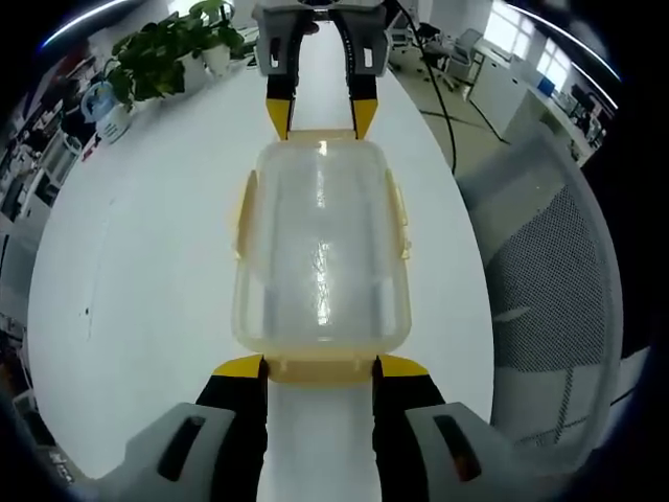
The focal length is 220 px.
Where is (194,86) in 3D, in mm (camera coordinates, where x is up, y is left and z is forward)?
(448, 363, 378)

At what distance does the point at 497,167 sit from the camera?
0.729ft

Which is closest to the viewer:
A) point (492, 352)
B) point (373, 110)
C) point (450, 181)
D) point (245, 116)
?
point (373, 110)

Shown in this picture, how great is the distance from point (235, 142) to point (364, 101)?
237mm

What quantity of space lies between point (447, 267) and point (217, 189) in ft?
1.001

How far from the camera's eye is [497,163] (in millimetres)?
220

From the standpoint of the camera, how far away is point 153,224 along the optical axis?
0.792ft

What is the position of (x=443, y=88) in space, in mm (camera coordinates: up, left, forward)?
(2012, -1377, 1865)

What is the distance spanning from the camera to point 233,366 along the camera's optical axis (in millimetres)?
88

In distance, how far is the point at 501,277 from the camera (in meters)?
0.232

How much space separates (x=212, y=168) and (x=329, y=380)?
0.310 metres

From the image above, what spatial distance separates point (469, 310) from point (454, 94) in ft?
9.439

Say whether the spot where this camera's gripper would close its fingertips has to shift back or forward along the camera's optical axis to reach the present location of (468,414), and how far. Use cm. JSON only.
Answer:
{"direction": "back", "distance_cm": 7.6}

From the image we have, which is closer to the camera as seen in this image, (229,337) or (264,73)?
(264,73)

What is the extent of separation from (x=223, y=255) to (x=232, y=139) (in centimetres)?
20.5

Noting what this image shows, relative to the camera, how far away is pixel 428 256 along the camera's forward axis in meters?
0.234

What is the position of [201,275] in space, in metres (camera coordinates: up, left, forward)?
(-0.024, 0.145, 0.218)

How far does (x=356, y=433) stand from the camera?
0.532ft

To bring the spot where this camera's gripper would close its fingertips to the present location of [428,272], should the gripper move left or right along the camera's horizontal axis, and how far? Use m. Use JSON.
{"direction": "right", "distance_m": 0.109}

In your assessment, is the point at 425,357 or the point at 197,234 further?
the point at 197,234

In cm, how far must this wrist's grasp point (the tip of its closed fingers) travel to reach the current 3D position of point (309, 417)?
11.6

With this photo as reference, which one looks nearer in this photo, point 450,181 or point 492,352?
point 492,352

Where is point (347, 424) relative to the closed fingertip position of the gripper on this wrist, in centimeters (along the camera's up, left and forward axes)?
(-11.3, -1.9, 4.2)

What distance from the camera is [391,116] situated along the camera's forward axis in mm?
332

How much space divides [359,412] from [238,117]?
0.474 metres

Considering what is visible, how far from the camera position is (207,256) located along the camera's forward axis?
0.226m

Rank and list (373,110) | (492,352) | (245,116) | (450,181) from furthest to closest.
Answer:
(245,116) > (450,181) > (492,352) > (373,110)
